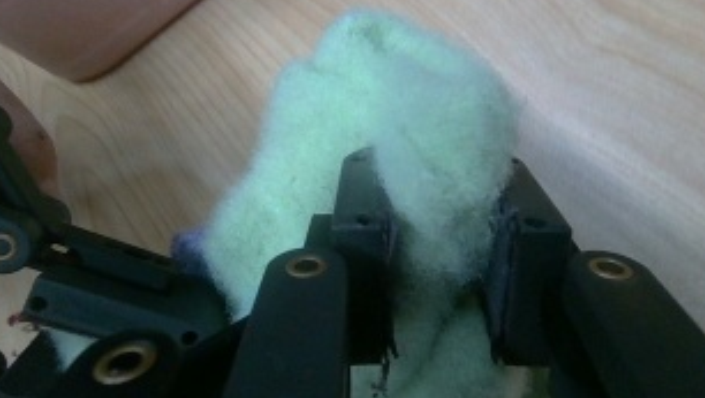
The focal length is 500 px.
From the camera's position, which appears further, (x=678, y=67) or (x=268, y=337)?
(x=678, y=67)

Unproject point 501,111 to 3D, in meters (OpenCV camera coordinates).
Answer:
(0.026, -0.015, 0.084)

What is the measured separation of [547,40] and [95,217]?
191 mm

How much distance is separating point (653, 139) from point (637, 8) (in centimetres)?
5.2

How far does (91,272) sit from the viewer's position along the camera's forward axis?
0.363 feet

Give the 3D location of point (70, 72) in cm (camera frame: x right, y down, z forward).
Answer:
(-13.2, -6.0, 23.8)

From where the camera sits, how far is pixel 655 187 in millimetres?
143

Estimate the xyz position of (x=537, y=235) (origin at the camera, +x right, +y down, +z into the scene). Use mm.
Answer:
(28, 5, 73)

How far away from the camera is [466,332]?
8.8 cm

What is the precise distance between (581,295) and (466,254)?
0.022m

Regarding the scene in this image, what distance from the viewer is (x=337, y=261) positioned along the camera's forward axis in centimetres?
7.1

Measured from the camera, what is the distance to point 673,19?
0.159 meters

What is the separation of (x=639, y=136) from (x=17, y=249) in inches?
6.42

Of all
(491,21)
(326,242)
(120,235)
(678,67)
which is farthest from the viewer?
(120,235)

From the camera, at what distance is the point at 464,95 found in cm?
8.3

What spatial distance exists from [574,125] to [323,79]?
0.103m

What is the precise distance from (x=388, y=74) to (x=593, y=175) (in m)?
0.094

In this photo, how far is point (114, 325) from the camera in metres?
0.095

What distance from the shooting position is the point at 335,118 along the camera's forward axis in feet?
0.294

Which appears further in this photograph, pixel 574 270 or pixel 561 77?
pixel 561 77

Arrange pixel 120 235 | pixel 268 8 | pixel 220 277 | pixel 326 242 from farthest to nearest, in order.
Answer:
pixel 268 8
pixel 120 235
pixel 220 277
pixel 326 242

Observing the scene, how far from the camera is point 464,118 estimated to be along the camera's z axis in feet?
0.269

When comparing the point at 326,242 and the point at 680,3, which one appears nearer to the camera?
the point at 326,242
